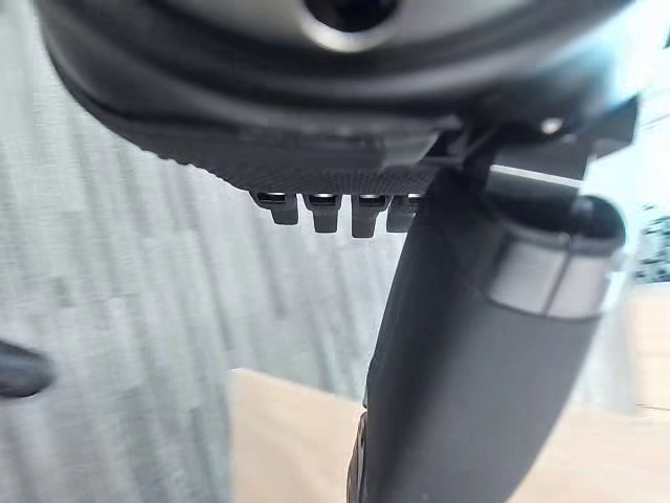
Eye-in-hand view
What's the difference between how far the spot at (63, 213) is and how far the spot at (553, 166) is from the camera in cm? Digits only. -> 45.0
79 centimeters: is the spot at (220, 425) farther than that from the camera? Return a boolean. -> False
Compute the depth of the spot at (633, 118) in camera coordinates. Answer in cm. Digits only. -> 4.4
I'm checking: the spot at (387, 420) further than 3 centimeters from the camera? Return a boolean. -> True
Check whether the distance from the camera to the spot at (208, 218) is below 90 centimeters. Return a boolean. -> True
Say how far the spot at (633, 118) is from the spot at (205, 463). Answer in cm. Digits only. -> 71.7
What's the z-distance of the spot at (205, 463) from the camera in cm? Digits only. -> 57.5
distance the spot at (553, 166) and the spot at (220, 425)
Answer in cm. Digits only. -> 68.8
